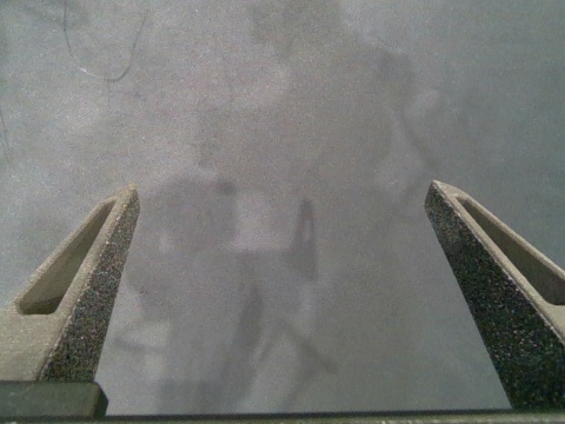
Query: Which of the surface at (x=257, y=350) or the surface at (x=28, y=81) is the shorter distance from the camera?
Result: surface at (x=28, y=81)
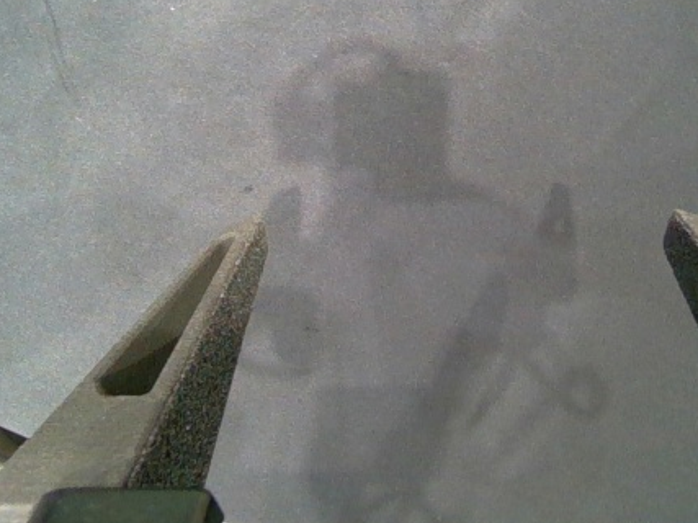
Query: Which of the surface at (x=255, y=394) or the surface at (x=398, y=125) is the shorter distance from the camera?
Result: surface at (x=398, y=125)
